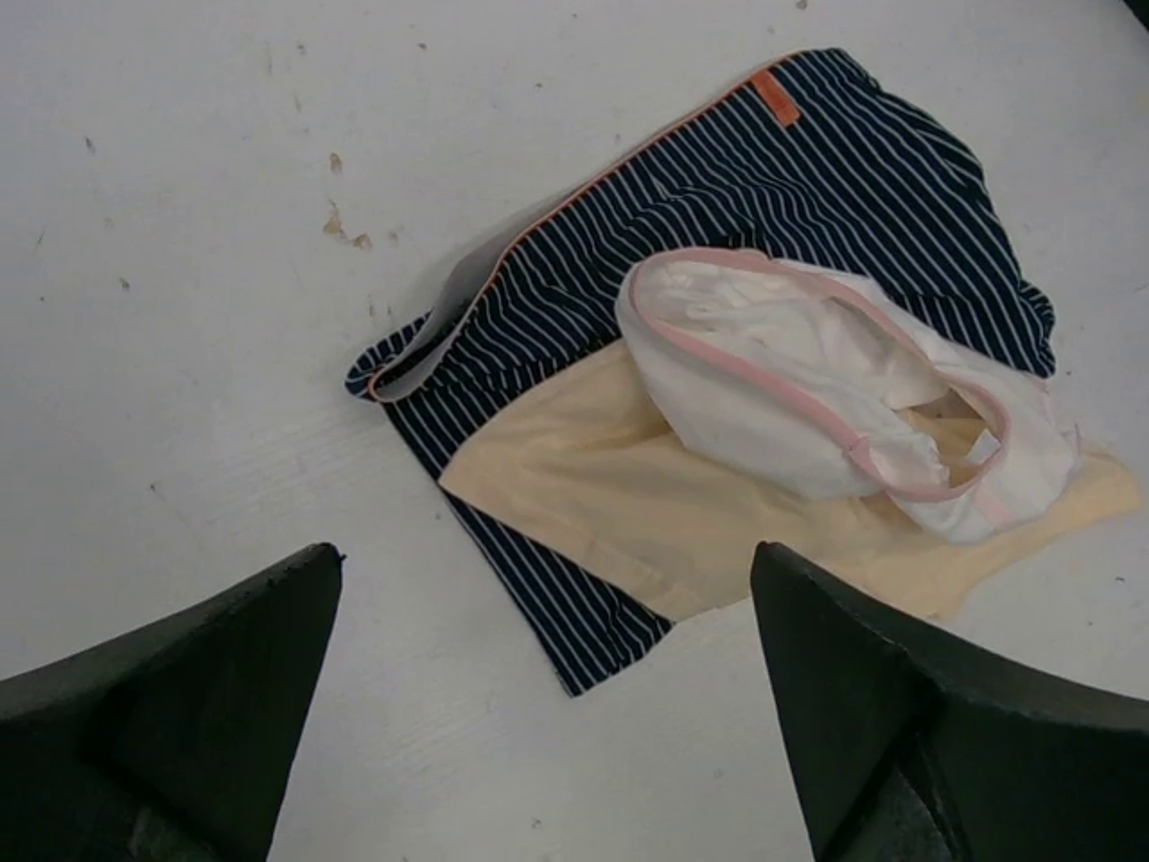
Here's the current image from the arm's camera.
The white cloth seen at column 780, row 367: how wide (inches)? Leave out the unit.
4.0
